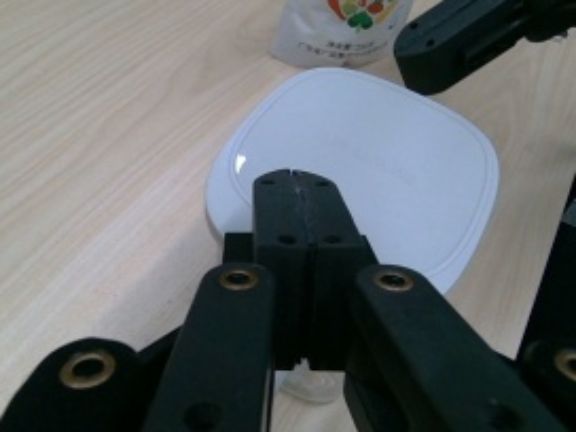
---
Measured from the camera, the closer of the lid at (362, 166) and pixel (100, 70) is the lid at (362, 166).
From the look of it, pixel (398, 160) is 12.5 cm from the camera.
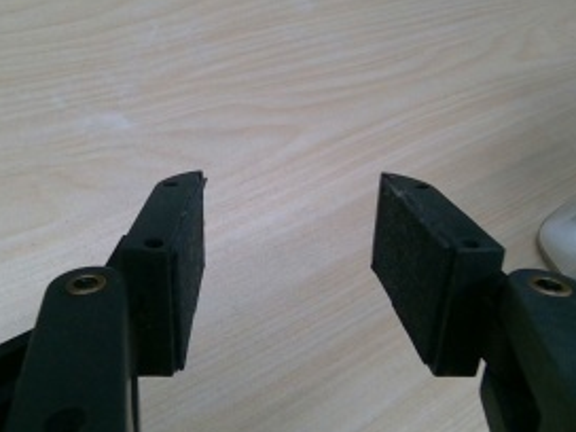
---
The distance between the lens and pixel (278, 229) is 20.5 cm.
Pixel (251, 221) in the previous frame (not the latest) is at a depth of 10.6 cm.
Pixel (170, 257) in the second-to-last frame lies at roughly 23.8 cm from the camera.
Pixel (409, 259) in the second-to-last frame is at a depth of 10.5 cm.
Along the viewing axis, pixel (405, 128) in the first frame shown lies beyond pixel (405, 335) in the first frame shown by 7.1 cm.
